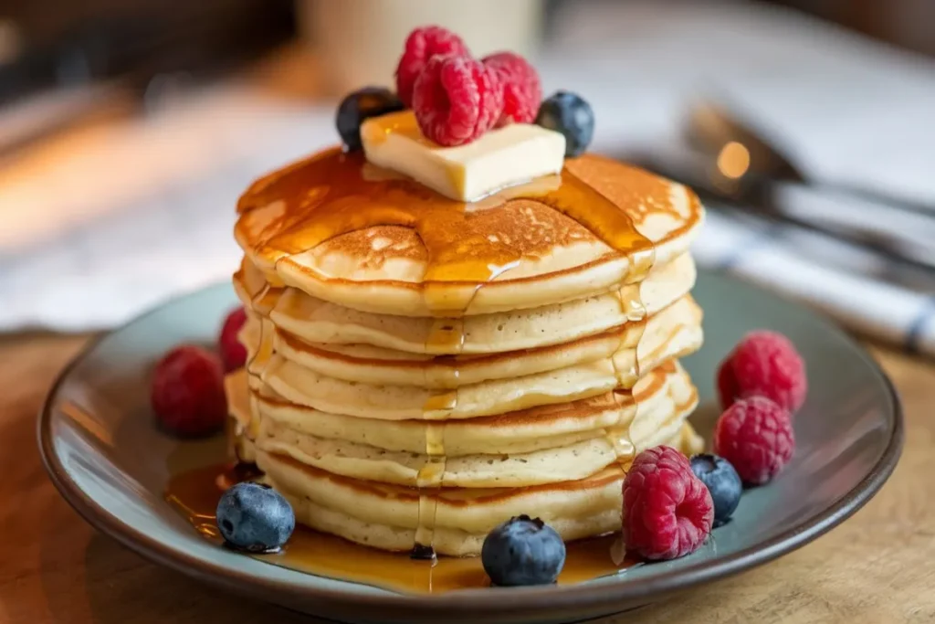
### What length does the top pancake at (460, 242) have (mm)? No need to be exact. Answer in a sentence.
The longest visible dimension of the top pancake at (460, 242) is 101 millimetres.

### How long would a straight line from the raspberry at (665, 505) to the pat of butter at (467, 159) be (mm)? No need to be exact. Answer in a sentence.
The raspberry at (665, 505) and the pat of butter at (467, 159) sit about 89 millimetres from each other.

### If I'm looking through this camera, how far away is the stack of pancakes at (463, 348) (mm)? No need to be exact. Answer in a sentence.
In this image, the depth of the stack of pancakes at (463, 348) is roughly 363 millimetres.

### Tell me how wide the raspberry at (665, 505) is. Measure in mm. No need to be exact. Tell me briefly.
The estimated width of the raspberry at (665, 505) is 19 millimetres.

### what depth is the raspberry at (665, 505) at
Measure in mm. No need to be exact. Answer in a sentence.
The z-distance from the camera to the raspberry at (665, 505) is 355 millimetres.

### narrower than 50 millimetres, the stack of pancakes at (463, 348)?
No

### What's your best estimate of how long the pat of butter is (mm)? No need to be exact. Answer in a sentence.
Judging from the image, the pat of butter is about 46 millimetres long.

